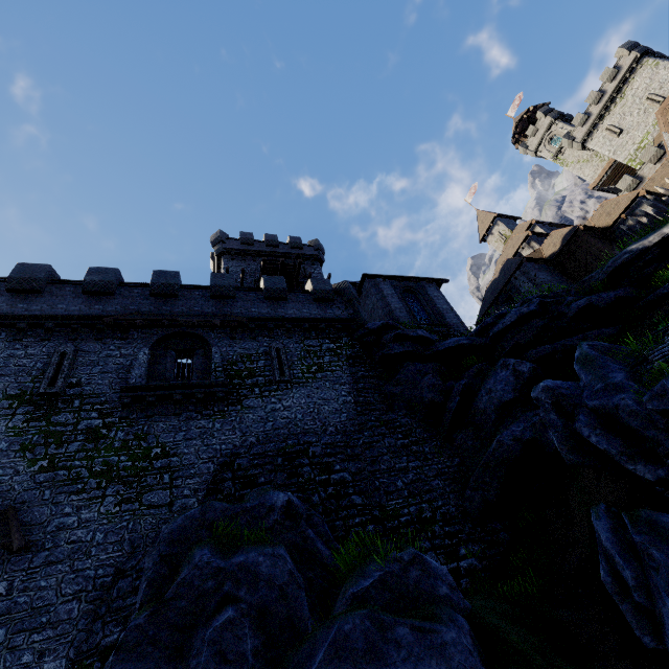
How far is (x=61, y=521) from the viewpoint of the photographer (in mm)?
10523

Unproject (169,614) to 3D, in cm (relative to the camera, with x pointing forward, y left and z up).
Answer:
(710, 349, -593)

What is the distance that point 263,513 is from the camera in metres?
9.62

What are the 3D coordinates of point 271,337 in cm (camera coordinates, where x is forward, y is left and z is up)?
(1814, 343, -14)

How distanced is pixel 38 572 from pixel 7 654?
1.73 metres

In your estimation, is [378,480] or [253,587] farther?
[378,480]

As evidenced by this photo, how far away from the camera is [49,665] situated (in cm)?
842

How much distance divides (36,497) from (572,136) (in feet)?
217

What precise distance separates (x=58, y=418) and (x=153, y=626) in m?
9.26

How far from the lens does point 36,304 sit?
1570cm

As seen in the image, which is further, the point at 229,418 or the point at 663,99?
the point at 663,99

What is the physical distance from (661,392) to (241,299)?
17672 millimetres

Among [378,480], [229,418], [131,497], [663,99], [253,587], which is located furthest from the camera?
[663,99]

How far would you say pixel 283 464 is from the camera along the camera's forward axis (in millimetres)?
13070

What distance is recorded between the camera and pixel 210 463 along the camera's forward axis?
42.1 ft

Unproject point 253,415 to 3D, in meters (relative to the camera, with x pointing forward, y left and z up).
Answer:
(14.70, 3.56, -3.56)

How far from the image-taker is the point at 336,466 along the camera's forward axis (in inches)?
523

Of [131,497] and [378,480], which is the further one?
[378,480]

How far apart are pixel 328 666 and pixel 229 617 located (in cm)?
219

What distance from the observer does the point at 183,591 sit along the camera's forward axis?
7.32m

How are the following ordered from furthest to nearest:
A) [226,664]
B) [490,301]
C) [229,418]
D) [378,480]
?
[490,301] → [229,418] → [378,480] → [226,664]

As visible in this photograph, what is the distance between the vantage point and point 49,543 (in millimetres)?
10086

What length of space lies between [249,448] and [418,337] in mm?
10594
